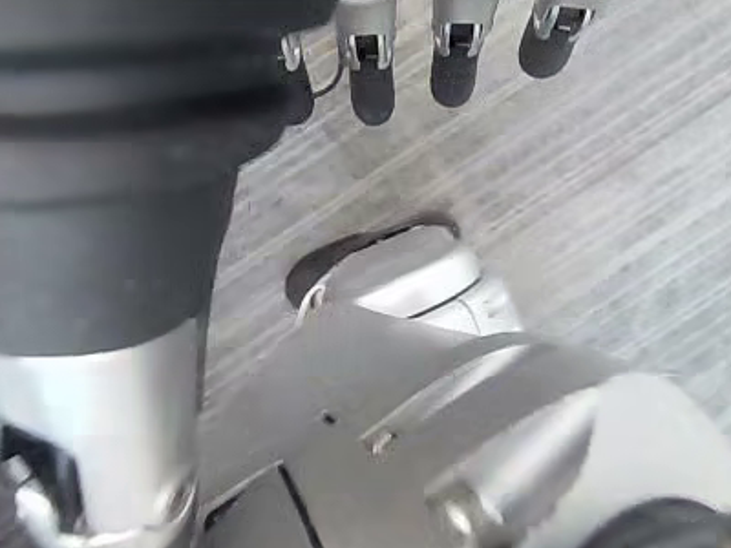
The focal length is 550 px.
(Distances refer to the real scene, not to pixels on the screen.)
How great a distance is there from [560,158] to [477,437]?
569 mm

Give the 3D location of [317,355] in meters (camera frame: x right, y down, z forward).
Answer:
(-0.019, 0.032, 0.216)

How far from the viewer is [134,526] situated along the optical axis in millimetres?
84

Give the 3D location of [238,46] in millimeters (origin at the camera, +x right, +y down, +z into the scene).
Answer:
(-12, -22, 53)

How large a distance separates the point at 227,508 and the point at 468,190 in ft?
1.728

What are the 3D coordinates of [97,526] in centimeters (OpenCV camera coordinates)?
(-3.9, 3.7, 8.2)

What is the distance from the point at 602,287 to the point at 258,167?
40.4 cm

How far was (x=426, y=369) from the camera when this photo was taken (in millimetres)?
134

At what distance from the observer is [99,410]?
63 millimetres

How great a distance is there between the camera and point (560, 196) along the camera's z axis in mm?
614

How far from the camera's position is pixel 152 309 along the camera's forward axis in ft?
0.194

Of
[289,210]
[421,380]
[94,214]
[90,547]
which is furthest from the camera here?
[289,210]

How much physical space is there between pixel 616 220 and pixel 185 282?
0.633 m

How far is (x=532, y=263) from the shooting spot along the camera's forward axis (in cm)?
61.6

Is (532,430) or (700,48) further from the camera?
(700,48)

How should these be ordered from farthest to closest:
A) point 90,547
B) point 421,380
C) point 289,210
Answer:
point 289,210 → point 421,380 → point 90,547

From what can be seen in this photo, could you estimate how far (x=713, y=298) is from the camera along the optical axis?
24.80 inches

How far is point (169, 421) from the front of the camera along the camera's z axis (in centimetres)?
7.0

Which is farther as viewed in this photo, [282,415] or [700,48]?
[700,48]

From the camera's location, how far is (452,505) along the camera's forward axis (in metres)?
0.095

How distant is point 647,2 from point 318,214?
43.6cm
